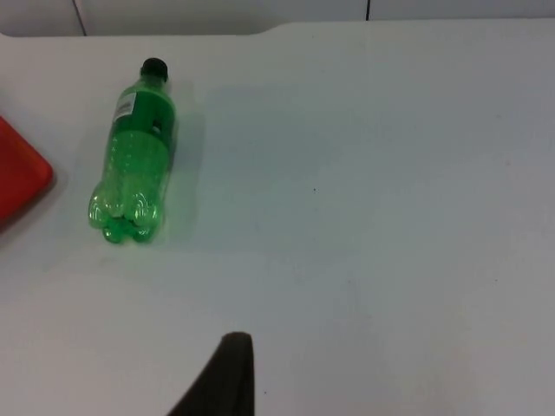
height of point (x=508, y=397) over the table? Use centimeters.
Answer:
around 0.0 cm
